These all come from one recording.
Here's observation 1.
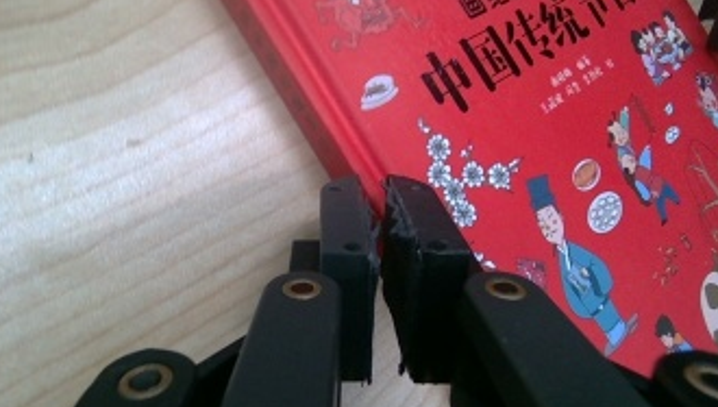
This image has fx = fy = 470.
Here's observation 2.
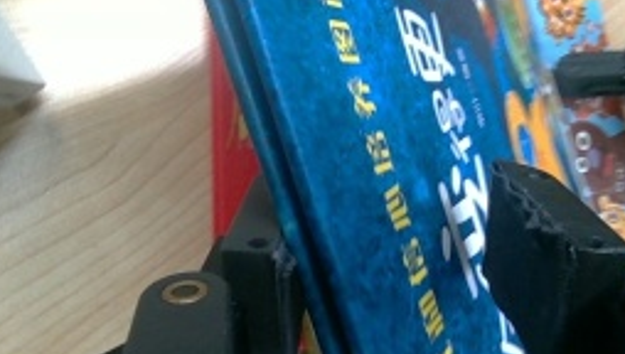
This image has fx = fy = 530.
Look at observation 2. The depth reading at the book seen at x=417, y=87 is 13.8 centimeters.
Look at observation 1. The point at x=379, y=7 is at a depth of 11.8 centimeters.
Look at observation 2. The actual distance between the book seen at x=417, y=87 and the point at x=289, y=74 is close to 6.3 centimeters.
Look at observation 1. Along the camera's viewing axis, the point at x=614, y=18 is 17.7 centimeters out.
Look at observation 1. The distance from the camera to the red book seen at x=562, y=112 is 14.6 centimeters.
